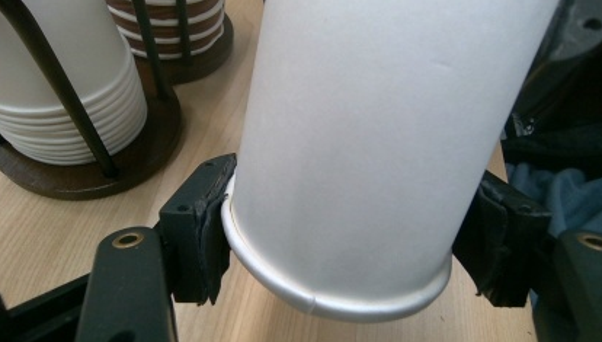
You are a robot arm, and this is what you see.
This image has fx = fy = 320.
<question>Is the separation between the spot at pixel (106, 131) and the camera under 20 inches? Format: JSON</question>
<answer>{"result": true}</answer>
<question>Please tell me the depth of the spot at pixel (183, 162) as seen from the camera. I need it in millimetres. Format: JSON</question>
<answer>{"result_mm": 206}</answer>
